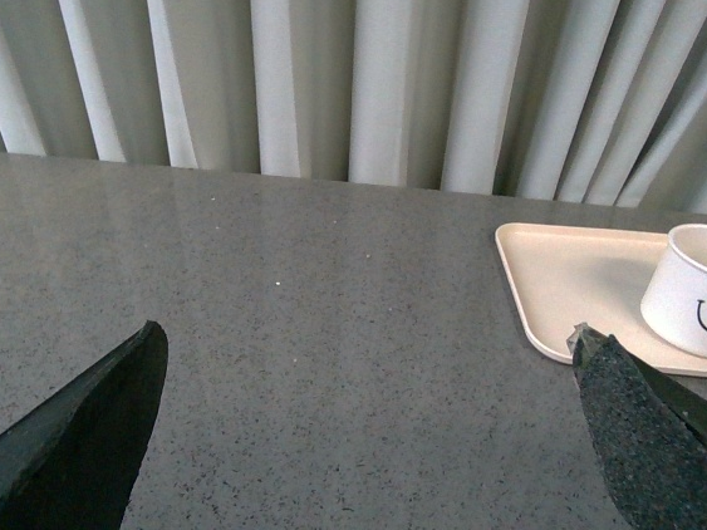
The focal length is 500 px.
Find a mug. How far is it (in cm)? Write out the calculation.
Position in the image: (688, 286)
Edge pixels: (681, 225), (681, 349)
Apparent size = 349 − 225 = 124 px
Real size ≈ 10.8 cm
Distance = focal length × real size ÷ apparent size = 500 × 10.8 ÷ 124 = 43.5 cm
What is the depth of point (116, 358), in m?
0.09
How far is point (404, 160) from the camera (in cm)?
68.0
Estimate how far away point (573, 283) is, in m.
0.51
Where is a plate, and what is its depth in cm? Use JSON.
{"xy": [566, 280], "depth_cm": 51.8}
